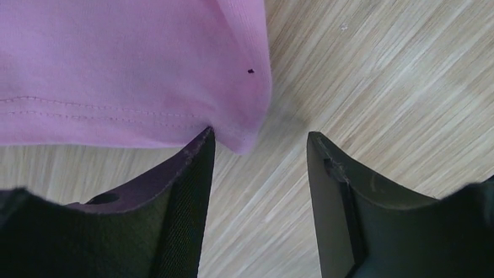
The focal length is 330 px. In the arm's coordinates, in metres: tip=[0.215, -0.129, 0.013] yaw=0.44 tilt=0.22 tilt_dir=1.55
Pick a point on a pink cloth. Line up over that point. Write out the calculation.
Pink cloth: at (133, 24)
Where the gripper would land: (262, 131)
Gap right in the image ≈ -0.043 m
Gap up in the image ≈ 0.056 m
Image right, in the arm's axes = (cos(yaw), sin(yaw)) = (cos(0.44), sin(0.44)) = (0.905, 0.426)
Image up, in the arm's axes = (-sin(yaw), cos(yaw)) = (-0.426, 0.905)
Move = gap right × image right + gap up × image up = -0.043 × (0.905, 0.426) + 0.056 × (-0.426, 0.905) = (-0.063, 0.032) m
New position = tip + move = (0.215, -0.129) + (-0.063, 0.032) = (0.152, -0.097) m
Length of the move = √((-0.063)² + 0.032²) = 0.071 m
Already lined up (within 0.02 m)? 0.071 ≥ 0.02, so no
